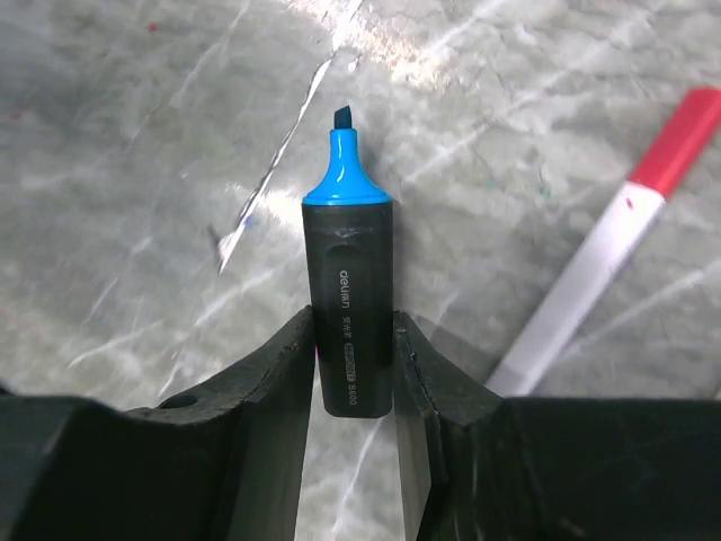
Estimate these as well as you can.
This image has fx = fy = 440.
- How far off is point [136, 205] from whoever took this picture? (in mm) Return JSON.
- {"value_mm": 166}
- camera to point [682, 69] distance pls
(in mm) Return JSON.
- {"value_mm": 126}
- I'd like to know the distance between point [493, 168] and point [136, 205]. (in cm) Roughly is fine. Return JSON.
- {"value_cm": 13}
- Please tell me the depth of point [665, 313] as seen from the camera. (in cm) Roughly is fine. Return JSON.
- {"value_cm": 14}
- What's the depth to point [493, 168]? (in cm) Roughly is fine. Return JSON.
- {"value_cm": 14}
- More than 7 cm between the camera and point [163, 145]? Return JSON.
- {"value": true}
